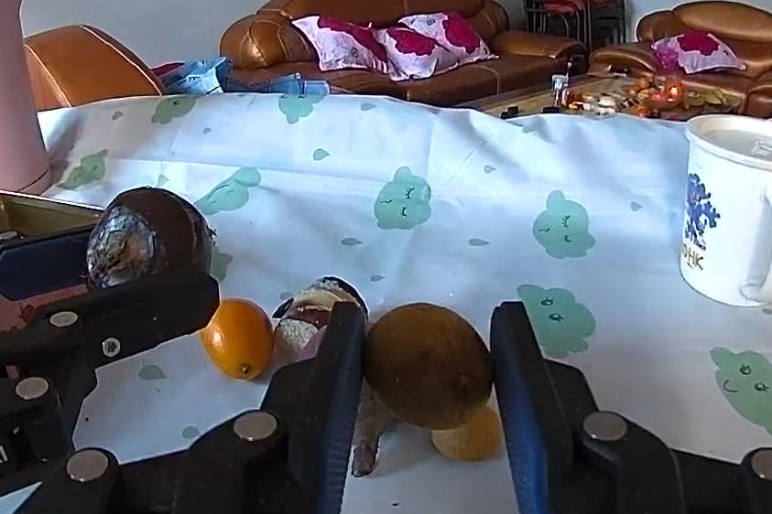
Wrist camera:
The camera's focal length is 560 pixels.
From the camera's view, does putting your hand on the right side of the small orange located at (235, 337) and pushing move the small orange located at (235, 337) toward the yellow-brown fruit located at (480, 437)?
no
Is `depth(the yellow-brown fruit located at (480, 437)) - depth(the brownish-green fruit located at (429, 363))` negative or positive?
positive
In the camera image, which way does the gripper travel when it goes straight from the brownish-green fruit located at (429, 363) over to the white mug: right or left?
right
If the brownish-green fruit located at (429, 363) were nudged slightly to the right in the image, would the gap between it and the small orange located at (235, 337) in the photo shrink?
no
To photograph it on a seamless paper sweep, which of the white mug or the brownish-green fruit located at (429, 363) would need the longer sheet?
the white mug
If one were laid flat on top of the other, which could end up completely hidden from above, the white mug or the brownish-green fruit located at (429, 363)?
the brownish-green fruit
